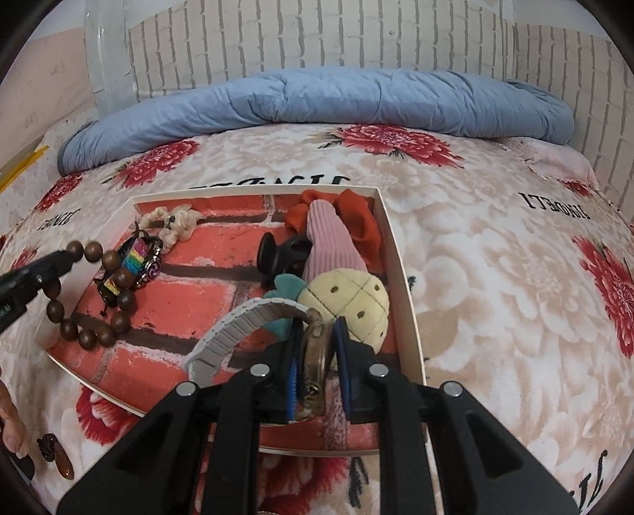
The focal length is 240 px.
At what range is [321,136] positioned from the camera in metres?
0.48

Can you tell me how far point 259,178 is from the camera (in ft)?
1.09

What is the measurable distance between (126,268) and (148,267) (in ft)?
0.08

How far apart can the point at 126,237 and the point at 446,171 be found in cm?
49.3

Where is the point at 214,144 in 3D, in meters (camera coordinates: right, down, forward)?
(-0.240, -0.267, 0.486)

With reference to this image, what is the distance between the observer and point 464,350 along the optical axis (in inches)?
5.79

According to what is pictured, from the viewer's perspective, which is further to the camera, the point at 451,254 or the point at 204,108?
the point at 204,108

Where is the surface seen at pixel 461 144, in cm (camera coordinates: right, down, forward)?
(35.9, -29.0, 48.7)

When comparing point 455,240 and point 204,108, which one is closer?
point 455,240

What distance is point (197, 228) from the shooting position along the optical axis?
0.839 feet

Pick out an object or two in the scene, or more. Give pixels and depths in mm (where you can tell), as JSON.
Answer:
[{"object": "watch", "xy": [315, 357], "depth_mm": 98}, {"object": "orange scrunchie", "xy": [357, 222], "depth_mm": 193}, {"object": "rainbow bracelet", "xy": [137, 262]}, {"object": "grey-white band", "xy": [238, 323]}, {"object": "cream scrunchie", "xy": [174, 224], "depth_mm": 222}]

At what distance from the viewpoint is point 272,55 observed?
724 millimetres

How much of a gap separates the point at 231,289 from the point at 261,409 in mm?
145

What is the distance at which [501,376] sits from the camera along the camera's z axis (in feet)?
0.41

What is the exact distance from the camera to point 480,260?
8.06 inches

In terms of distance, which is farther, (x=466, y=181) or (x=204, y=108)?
(x=204, y=108)

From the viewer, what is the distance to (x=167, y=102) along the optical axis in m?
0.54

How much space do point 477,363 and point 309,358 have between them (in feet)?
0.43
